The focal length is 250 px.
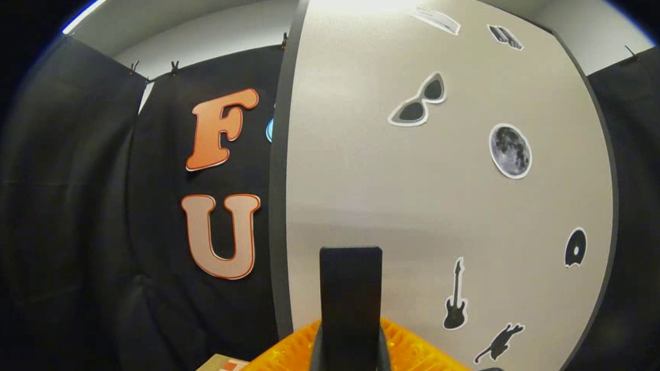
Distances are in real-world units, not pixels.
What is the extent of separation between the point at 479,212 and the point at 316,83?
0.15 m

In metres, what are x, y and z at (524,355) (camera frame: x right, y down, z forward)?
(0.179, 0.173, 0.125)

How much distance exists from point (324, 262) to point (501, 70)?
0.750ft

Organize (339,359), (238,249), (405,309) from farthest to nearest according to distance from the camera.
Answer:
1. (238,249)
2. (405,309)
3. (339,359)

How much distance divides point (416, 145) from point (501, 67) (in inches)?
5.29

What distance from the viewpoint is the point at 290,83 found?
0.16 metres

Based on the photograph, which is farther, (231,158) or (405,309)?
(231,158)

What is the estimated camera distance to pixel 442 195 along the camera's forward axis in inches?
5.94

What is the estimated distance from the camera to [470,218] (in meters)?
0.15

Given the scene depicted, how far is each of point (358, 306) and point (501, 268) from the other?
4.52 inches

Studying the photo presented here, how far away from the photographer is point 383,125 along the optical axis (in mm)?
157

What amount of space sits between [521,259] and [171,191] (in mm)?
969

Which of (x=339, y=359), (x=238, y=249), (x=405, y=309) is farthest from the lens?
(x=238, y=249)

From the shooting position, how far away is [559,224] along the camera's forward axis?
0.14m

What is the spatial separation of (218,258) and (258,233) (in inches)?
7.19

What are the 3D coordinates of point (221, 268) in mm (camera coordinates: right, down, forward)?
(-358, 293, 720)

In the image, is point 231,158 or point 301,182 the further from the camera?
point 231,158

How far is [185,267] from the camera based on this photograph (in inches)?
29.49

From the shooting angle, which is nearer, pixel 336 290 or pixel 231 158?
pixel 336 290

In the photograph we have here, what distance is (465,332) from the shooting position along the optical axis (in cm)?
13.8

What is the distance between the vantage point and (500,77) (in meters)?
0.16

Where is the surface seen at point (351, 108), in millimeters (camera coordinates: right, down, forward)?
(14, -59, 159)

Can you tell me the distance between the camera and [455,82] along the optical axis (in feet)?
0.53
